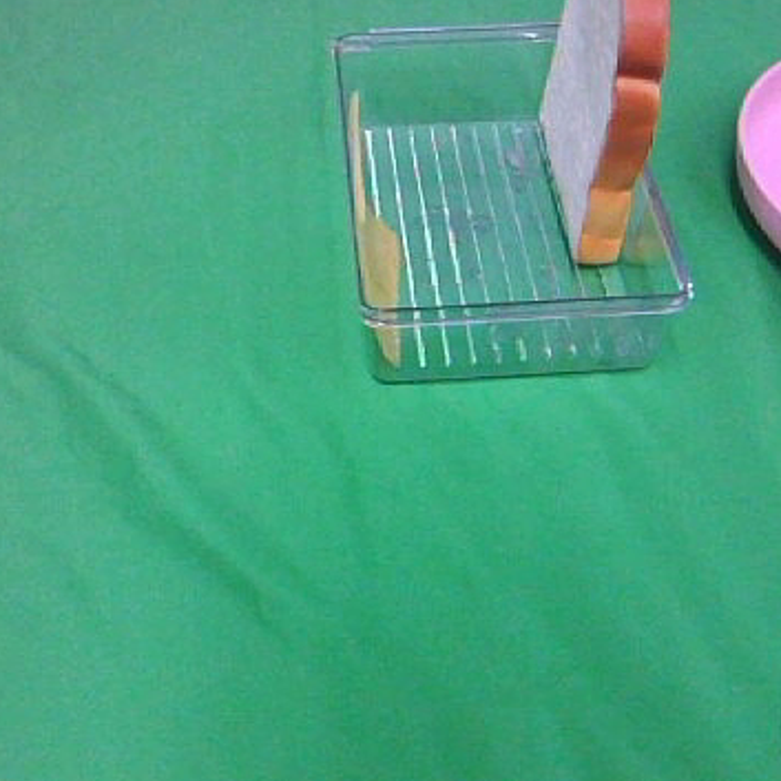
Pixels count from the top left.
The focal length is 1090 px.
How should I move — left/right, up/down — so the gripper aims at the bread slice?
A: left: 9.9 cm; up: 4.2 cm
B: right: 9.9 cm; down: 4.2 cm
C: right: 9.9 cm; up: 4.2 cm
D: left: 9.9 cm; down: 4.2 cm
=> C
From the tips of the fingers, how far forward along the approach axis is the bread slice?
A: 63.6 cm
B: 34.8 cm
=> B
